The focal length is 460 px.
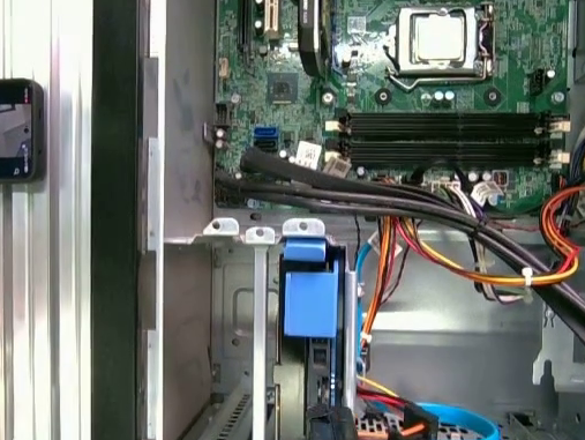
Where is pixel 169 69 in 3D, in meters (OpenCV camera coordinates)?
(-0.069, -0.084, 0.261)

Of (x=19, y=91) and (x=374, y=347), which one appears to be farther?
(x=19, y=91)

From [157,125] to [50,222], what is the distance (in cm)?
23.6

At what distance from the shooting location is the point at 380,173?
32.3cm

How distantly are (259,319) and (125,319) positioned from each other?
0.053m

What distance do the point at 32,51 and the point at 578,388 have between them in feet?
1.521

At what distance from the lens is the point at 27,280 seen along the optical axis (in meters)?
0.371

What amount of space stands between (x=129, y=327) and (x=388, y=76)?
0.245 meters

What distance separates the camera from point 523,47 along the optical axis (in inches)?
12.53

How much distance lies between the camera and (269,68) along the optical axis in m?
0.336

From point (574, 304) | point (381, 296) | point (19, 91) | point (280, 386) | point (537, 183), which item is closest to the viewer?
point (280, 386)

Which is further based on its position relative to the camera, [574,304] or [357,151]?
[357,151]

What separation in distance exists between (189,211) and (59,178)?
5.81 inches

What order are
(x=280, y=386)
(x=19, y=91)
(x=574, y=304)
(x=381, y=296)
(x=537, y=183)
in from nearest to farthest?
(x=280, y=386) < (x=574, y=304) < (x=381, y=296) < (x=537, y=183) < (x=19, y=91)

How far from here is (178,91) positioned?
0.275m

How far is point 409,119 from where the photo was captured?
32.0cm

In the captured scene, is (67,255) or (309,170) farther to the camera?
(67,255)

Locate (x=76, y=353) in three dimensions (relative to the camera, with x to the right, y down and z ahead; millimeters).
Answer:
(-174, 108, 365)

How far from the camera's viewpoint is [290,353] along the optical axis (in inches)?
7.45

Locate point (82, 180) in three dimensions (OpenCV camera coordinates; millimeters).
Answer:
(-167, -31, 368)

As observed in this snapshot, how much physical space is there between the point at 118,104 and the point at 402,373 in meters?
0.268

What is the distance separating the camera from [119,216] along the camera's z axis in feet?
0.585

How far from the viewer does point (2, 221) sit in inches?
14.74
